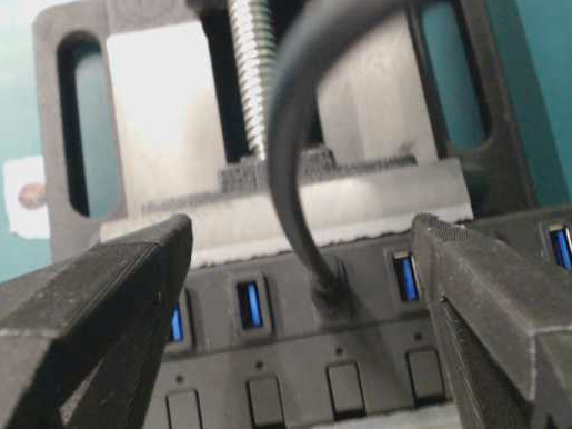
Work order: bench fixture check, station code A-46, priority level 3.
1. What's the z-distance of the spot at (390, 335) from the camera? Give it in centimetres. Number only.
18.6
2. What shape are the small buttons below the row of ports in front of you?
They are rectangular with slightly rounded corners.
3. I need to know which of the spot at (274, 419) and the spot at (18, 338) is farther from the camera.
spot at (274, 419)
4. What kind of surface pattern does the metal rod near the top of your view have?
It has a ridged, screw-like thread along its length.
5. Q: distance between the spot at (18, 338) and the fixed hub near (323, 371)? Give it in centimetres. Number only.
11.1
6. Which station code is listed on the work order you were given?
The station code listed is A-46.
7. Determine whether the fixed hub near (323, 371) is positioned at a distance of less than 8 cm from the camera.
No.
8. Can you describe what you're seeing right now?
I see a black device with a row of blue USB ports held in a clamp-like metal fixture, with a dark cable plugged into it and my two gripper fingers on either side.
